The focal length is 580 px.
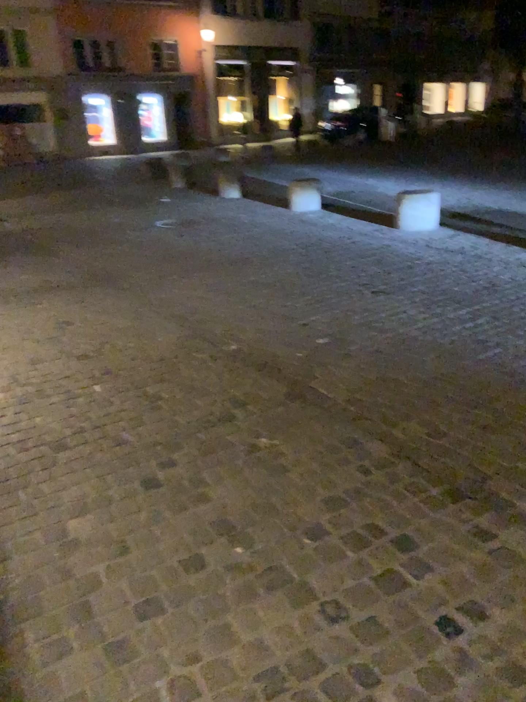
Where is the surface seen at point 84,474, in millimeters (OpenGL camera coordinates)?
(-749, -555, -2463)

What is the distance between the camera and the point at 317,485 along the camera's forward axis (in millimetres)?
2348

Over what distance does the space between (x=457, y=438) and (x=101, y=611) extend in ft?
5.45

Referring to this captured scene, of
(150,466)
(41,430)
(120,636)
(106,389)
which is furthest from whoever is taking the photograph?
(106,389)

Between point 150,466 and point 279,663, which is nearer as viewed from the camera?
point 279,663

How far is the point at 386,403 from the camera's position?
2957 millimetres

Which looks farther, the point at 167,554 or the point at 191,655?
the point at 167,554

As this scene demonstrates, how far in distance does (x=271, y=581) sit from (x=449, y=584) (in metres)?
0.56

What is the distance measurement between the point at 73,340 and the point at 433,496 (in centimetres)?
268

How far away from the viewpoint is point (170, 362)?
3.58 m

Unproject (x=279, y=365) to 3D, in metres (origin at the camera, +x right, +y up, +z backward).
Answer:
(0.11, -0.13, -3.48)

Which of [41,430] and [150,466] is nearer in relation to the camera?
[150,466]

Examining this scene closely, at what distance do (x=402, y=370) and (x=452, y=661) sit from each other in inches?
73.4

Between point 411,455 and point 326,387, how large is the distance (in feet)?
2.48

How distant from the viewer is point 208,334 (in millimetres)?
4004

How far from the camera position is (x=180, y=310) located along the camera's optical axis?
452 cm

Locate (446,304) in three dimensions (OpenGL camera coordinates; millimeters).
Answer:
(1351, 284, -4254)

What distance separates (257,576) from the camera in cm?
189

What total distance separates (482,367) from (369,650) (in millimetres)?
2005

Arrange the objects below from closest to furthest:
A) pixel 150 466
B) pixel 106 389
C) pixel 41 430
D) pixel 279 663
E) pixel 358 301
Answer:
pixel 279 663 → pixel 150 466 → pixel 41 430 → pixel 106 389 → pixel 358 301

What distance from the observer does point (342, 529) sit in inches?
82.2

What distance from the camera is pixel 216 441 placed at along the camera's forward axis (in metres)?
2.69

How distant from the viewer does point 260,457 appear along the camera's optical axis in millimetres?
2551
